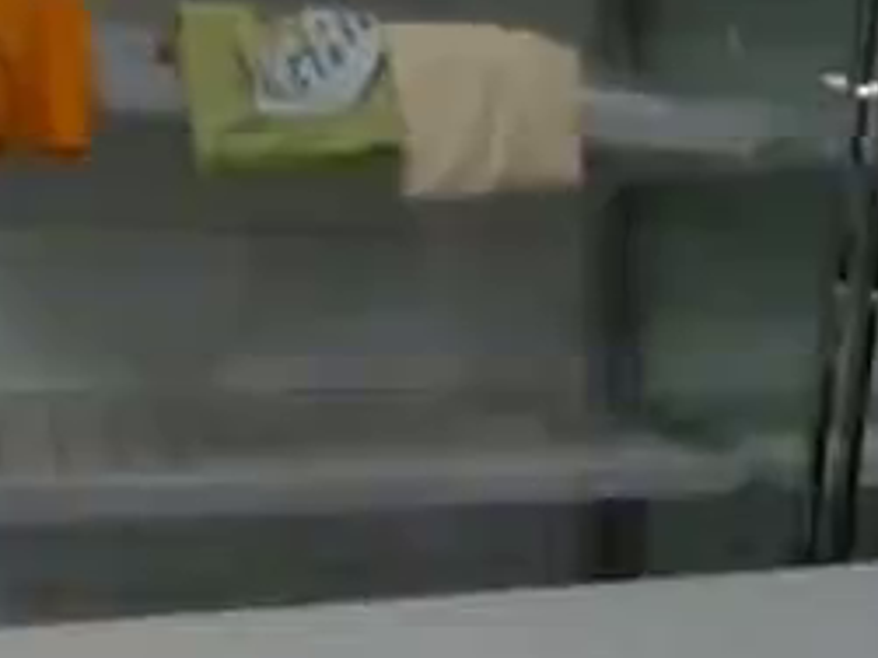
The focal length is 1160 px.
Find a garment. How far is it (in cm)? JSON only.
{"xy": [292, 99], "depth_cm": 103.1}
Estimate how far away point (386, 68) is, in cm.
106.1
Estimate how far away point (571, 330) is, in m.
1.585
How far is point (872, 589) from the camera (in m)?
0.640
